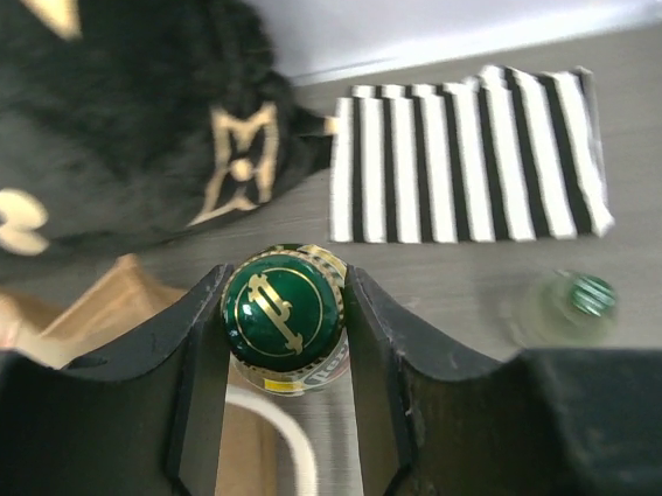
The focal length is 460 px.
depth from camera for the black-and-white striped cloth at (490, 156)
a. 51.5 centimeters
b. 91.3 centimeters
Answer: a
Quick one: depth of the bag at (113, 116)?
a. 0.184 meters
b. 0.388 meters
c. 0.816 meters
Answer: b
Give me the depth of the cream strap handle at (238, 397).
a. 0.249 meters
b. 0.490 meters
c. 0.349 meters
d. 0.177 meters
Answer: c
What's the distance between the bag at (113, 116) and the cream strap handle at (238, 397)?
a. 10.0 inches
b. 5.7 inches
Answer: a
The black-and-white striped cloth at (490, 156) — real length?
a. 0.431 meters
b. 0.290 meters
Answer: b
